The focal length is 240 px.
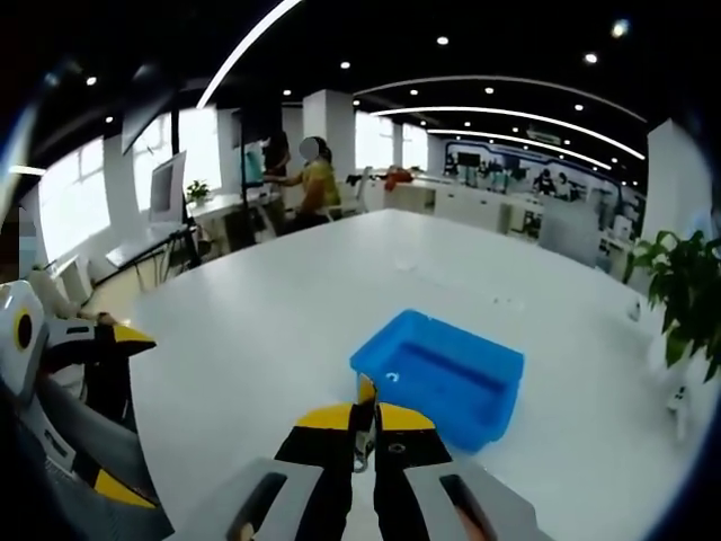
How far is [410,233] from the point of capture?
787 mm

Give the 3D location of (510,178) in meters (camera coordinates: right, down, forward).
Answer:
(3.202, -2.385, 4.110)

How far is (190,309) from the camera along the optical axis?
393 millimetres

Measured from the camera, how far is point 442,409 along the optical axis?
18.4 cm

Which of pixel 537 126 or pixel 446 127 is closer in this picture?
pixel 537 126

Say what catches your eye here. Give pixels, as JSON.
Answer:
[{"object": "small pale ring", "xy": [392, 378]}]

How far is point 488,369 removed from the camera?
0.256 meters

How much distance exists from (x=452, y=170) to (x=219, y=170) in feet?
16.945

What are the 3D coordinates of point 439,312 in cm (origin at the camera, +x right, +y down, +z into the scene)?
(13.0, 4.3, 39.5)

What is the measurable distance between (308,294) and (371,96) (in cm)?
497.1

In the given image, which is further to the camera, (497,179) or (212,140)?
(497,179)

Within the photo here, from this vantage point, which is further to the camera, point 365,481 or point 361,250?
point 361,250

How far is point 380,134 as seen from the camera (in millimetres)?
4802

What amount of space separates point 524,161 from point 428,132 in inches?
97.39

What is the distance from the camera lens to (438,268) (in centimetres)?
54.9

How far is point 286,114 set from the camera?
3.708 m

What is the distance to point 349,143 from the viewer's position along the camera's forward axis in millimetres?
3860

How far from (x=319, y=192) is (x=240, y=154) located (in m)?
0.704
